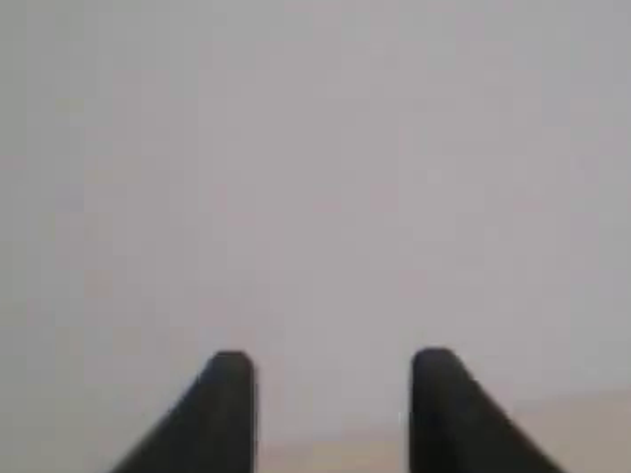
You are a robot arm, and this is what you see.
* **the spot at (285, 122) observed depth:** 600 mm
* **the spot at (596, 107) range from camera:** 605 mm
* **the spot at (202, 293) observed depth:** 661 mm
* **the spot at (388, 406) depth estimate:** 719 mm
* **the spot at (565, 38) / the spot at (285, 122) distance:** 198 mm
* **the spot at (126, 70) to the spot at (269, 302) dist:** 203 mm
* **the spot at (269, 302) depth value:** 668 mm
